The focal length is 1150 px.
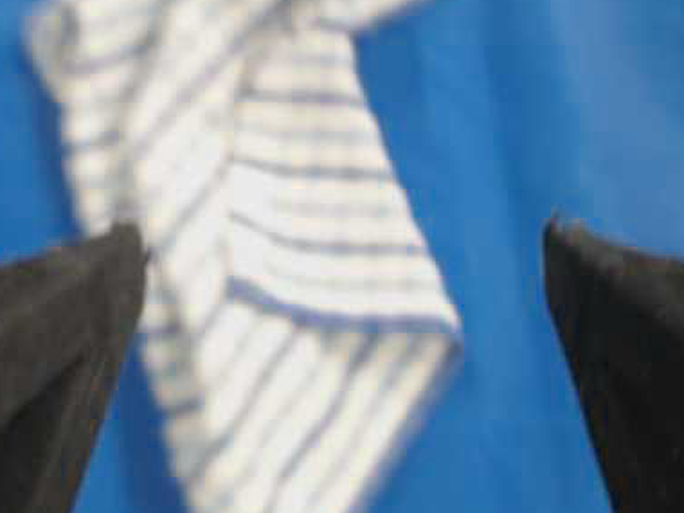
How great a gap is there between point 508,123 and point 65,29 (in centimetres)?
17.4

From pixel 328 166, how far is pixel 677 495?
0.976 feet

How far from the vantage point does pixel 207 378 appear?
39.8 cm

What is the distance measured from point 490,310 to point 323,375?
2.62 inches

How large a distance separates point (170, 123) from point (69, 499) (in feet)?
0.923

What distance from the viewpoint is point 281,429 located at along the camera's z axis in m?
0.398

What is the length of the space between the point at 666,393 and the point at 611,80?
338 millimetres

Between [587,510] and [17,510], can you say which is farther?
[587,510]

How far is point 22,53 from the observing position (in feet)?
1.455

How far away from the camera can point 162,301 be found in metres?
0.403

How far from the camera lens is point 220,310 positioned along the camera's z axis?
0.398 metres

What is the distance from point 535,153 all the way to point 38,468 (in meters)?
0.322

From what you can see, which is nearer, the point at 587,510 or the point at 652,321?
the point at 652,321

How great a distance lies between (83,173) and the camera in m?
0.417

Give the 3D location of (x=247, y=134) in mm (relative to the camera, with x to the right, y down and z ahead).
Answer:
(-35, -45, 418)

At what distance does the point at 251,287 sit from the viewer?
0.401 m

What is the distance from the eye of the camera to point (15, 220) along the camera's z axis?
42.7 cm

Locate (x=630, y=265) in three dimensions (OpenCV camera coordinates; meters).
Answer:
(0.035, 0.001, 0.138)

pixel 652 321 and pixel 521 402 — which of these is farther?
pixel 521 402

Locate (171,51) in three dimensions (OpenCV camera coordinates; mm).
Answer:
(-63, -75, 418)

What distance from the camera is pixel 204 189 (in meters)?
0.405
